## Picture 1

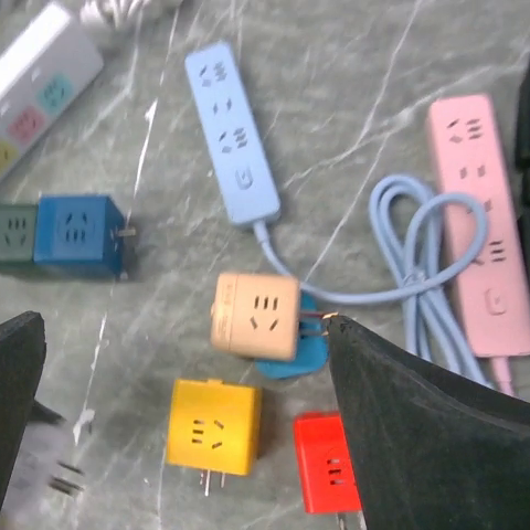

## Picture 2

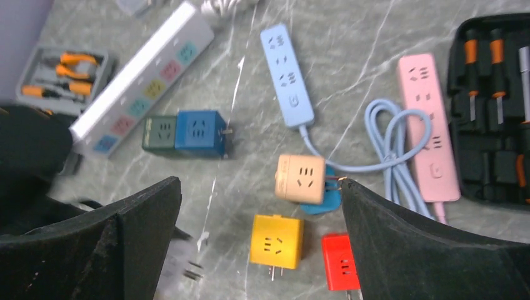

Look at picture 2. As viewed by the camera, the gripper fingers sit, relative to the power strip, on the right.
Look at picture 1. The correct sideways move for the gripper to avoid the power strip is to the right.
